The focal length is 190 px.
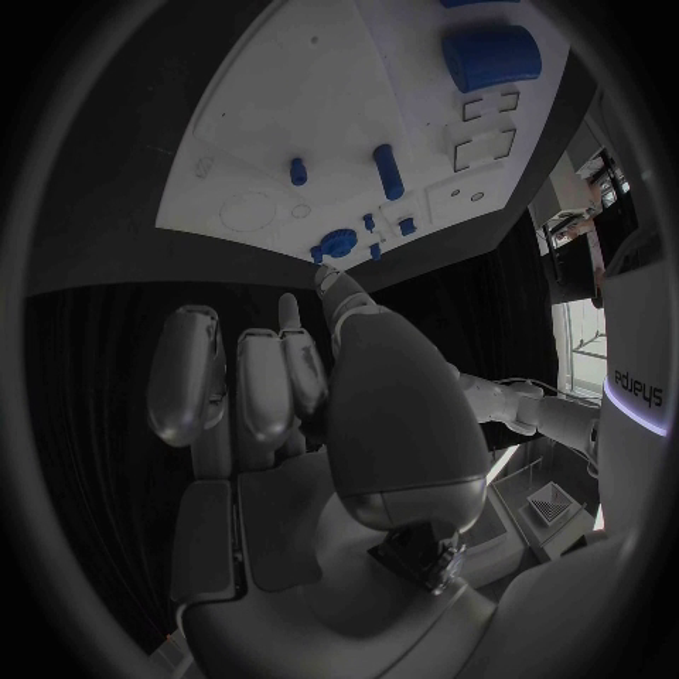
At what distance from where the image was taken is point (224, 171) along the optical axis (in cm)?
11.8

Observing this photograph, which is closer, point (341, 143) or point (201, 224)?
point (341, 143)

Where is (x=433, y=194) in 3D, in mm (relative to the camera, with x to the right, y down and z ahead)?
(130, -154, 206)

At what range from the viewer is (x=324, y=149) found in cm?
11.7

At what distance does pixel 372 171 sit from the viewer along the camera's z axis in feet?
0.493

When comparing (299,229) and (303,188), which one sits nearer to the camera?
(303,188)

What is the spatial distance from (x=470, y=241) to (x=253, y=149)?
55.0 centimetres

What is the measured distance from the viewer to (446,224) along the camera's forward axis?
0.998 ft

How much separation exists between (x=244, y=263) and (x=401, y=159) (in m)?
0.259

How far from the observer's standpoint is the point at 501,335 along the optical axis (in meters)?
1.205

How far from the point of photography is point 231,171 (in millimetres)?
121

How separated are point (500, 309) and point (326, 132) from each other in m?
1.704

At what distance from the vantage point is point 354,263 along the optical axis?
430 millimetres

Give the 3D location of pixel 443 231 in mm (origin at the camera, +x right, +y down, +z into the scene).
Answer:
(232, -186, 346)

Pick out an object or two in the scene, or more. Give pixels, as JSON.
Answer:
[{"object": "board", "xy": [283, 113]}]

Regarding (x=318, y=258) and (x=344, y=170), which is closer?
(x=344, y=170)

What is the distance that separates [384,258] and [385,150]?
33.0 cm

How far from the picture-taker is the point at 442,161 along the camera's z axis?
0.158m
